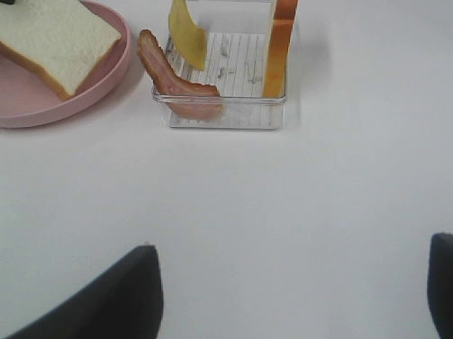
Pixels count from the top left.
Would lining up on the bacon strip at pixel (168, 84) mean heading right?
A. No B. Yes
A.
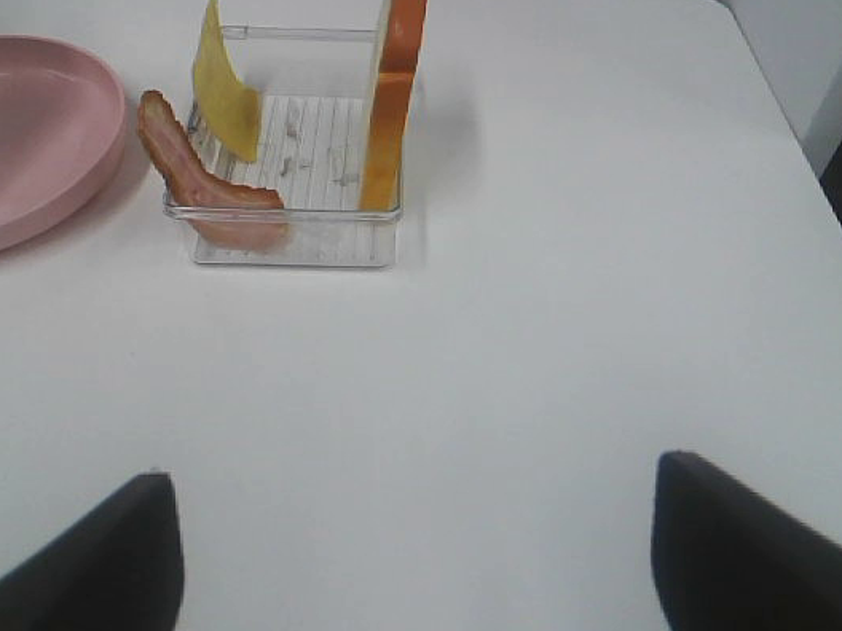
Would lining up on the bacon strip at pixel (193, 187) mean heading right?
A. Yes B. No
B.
